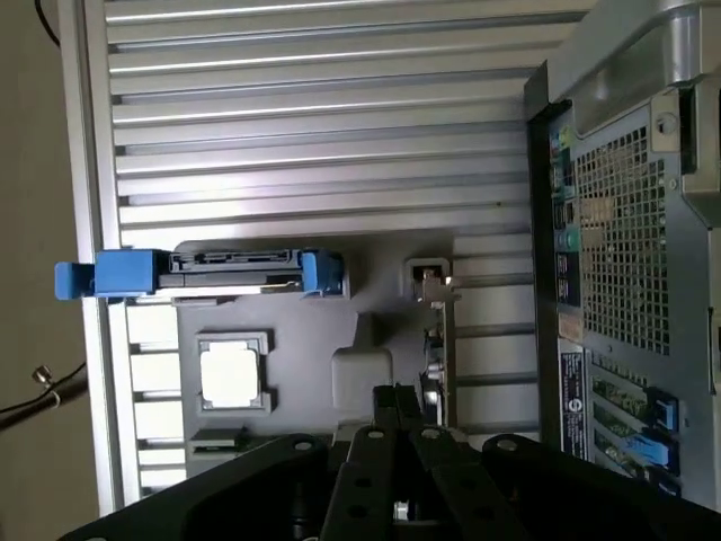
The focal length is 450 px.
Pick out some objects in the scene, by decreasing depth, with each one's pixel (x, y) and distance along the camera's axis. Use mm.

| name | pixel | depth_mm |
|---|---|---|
| black cable | [68, 391] | 566 |
| metal bracket part | [423, 280] | 306 |

